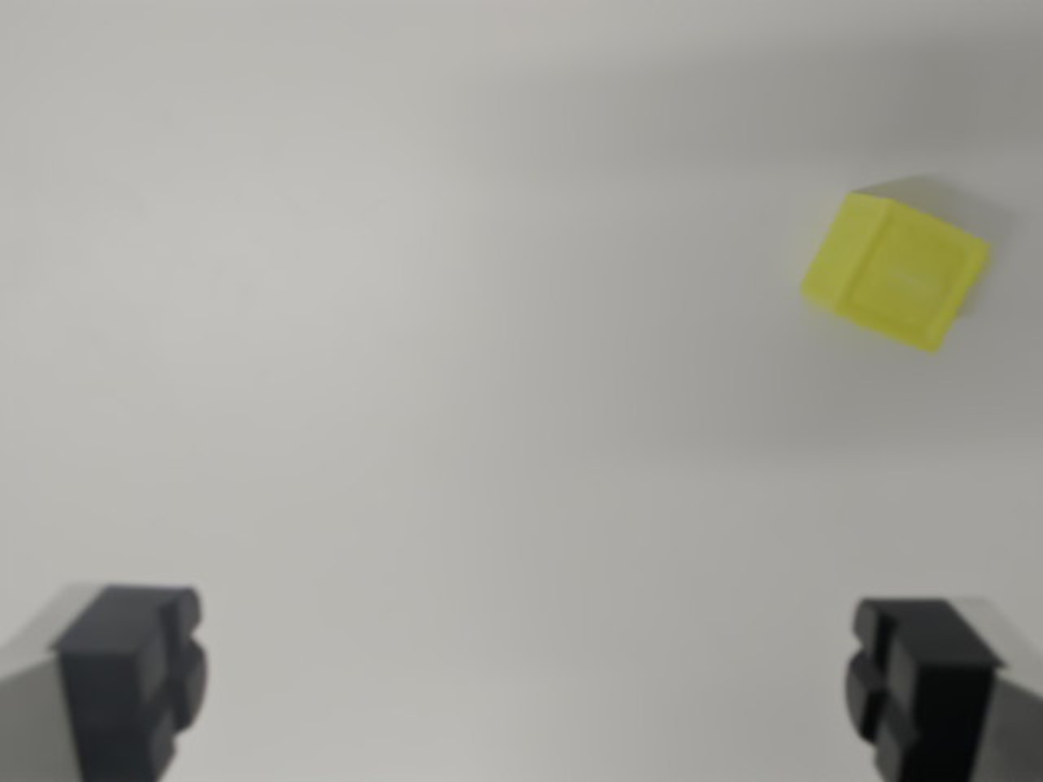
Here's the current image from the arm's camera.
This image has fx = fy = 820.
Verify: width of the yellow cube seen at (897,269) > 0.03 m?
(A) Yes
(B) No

(A)

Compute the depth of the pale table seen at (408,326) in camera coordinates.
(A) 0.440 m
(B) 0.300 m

(A)

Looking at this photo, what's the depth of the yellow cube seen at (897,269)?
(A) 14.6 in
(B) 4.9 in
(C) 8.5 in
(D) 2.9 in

(A)

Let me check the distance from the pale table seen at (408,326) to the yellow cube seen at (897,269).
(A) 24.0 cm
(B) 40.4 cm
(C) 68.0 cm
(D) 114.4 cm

(A)

